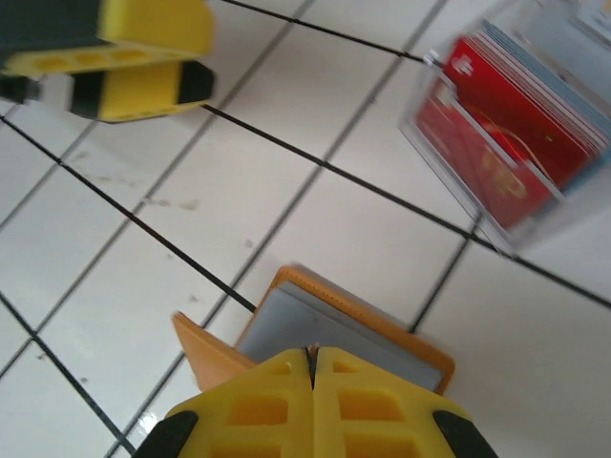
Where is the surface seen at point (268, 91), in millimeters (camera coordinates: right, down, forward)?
(-27, -106, 282)

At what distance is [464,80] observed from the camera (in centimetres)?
19.0

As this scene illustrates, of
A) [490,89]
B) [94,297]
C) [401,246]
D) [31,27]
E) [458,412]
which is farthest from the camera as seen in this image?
[94,297]

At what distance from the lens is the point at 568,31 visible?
0.188 m

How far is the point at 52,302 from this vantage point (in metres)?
0.256

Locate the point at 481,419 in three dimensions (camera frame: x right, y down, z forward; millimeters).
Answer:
(82, 86, 173)

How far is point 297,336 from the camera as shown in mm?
199

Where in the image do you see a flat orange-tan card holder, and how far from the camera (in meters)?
[334,323], 0.198 meters

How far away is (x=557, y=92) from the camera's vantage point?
0.164 metres

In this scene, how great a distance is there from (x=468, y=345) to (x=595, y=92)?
0.460ft

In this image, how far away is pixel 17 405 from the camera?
23.4 centimetres

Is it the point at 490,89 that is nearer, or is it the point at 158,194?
the point at 490,89

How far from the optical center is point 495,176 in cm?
18.7

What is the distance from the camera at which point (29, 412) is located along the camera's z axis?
0.230 meters

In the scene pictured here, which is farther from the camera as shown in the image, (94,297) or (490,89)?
(94,297)

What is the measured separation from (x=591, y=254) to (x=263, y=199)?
0.184m

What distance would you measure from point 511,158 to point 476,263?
0.057m

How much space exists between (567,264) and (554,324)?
1.26 inches
